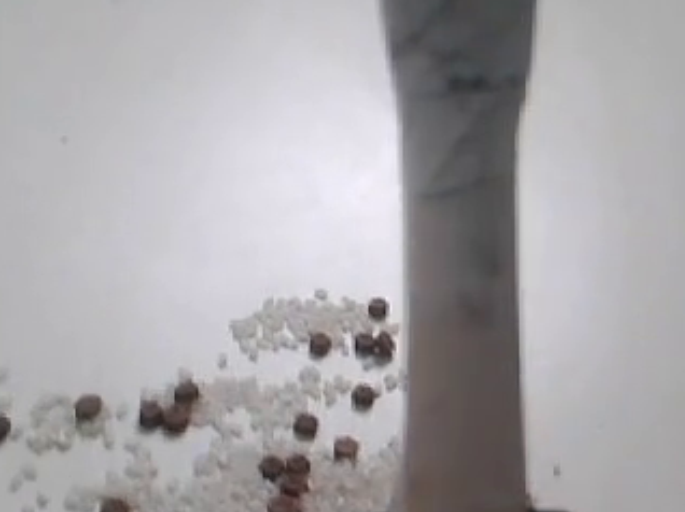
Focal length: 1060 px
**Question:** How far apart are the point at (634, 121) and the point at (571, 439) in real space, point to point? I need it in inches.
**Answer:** 8.5

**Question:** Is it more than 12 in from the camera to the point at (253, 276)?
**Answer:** yes

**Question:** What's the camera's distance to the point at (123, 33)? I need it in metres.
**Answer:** 0.493

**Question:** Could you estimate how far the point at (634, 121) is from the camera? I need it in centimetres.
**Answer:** 50.7

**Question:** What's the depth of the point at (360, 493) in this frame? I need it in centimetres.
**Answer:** 31.4

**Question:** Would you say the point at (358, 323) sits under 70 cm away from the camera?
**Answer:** yes

